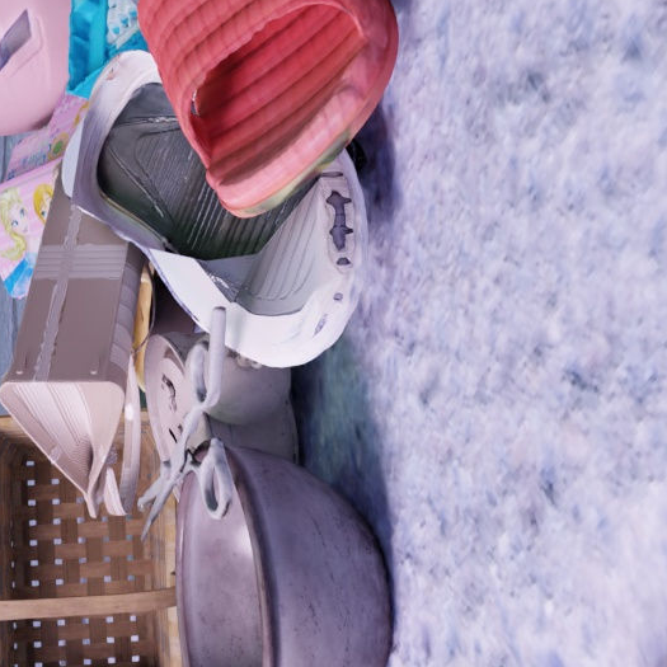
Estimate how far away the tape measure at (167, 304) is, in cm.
75.7
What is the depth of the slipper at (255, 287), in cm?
55.9
